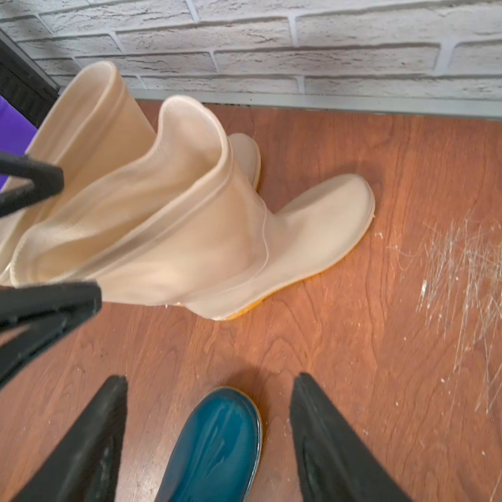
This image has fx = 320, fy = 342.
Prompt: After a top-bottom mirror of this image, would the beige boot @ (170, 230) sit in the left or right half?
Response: left

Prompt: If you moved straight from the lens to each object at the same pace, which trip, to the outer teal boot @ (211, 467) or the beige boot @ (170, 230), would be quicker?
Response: the beige boot

